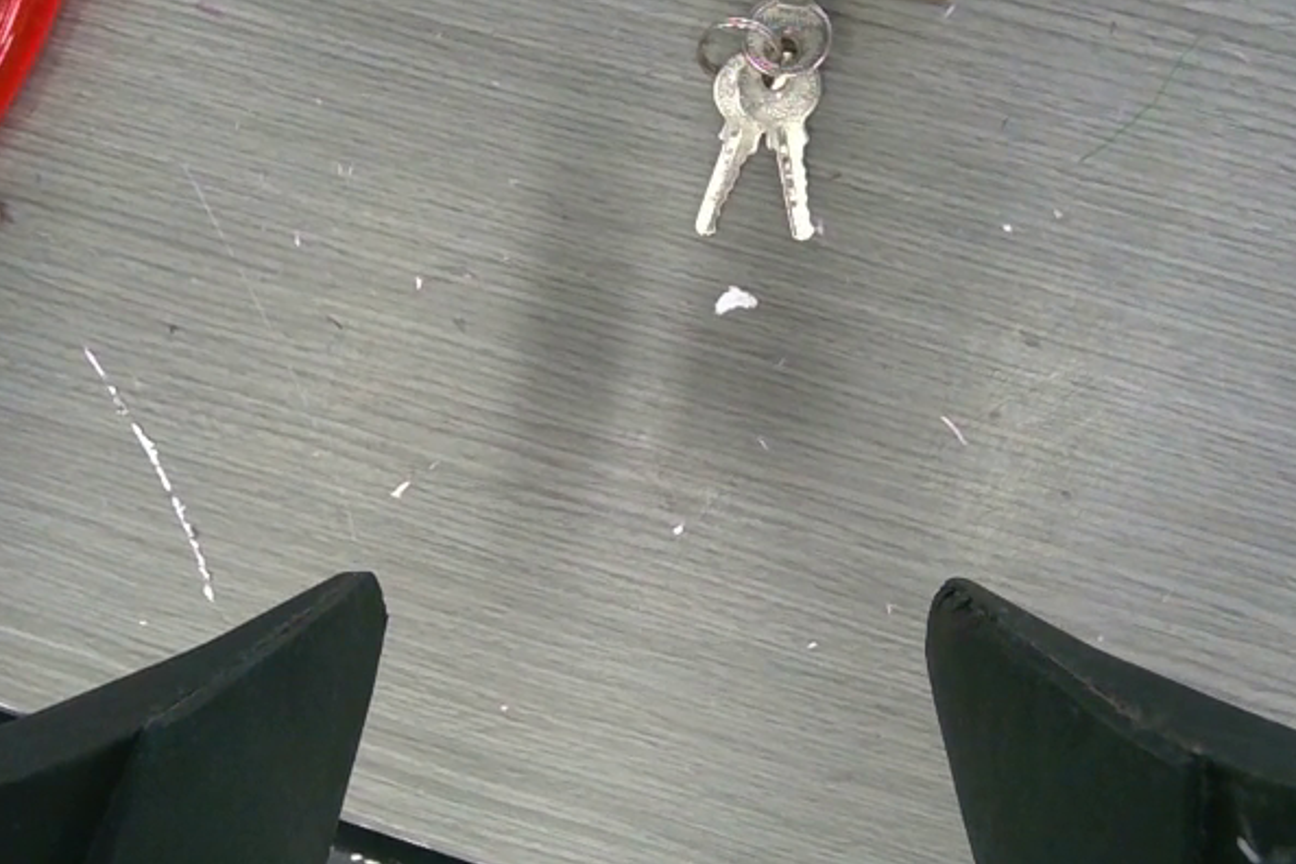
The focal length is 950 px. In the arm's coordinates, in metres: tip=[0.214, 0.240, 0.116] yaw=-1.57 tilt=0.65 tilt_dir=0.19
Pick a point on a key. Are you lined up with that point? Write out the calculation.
Key: at (780, 105)
Going straight down, the gripper lands at: (709, 458)
Offset right in the image ≈ 0.016 m
Offset up in the image ≈ 0.087 m
Image right, in the arm's axes = (cos(yaw), sin(yaw)) = (cos(-1.57), sin(-1.57)) = (0.001, -1.000)
Image up, in the arm's axes = (-sin(yaw), cos(yaw)) = (1.000, 0.001)
Move = offset right × image right + offset up × image up = 0.016 × (0.001, -1.000) + 0.087 × (1.000, 0.001) = (0.087, -0.016) m
Target = tip + move = (0.214, 0.240) + (0.087, -0.016) = (0.301, 0.224) m
Distance to move = √(0.087² + (-0.016)²) = 0.088 m
Lined up (within 0.02 m)? 0.088 ≥ 0.02, so no
